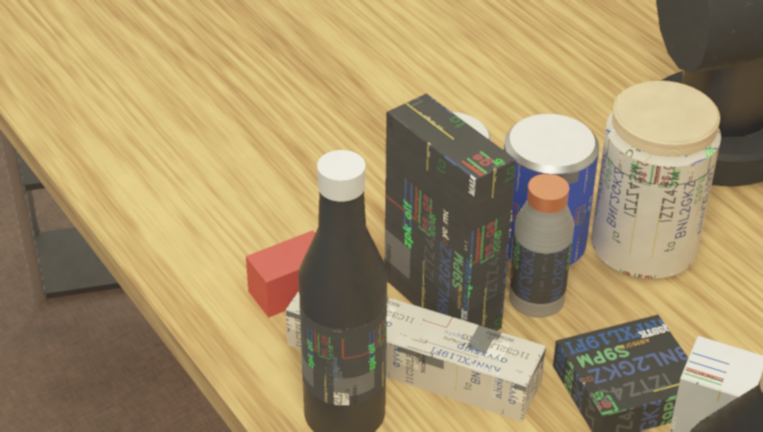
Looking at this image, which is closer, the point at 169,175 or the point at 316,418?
the point at 316,418

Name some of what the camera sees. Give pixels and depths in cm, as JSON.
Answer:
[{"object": "box", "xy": [446, 212], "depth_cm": 105.0}]

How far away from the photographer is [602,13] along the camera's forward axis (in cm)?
146.9

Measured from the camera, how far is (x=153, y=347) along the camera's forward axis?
2290 mm

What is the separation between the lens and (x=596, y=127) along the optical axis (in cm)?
132.6

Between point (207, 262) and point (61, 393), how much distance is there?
3.649 feet

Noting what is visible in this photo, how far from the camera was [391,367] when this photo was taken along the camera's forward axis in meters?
1.079

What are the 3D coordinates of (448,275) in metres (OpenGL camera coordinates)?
(0.050, -0.045, -1.085)

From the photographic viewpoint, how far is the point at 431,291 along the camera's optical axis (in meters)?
1.115

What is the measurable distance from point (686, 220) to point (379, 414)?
0.954ft

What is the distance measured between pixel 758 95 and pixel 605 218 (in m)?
0.194

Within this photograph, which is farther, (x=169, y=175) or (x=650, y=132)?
(x=169, y=175)

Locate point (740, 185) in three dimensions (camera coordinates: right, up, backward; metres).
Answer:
(0.312, 0.026, -1.260)

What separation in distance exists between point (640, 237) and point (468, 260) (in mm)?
165

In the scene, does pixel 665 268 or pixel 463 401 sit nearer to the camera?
pixel 463 401

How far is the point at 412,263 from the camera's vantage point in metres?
1.121

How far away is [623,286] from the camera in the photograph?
116.7 centimetres

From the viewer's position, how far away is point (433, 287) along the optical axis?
1.111 meters
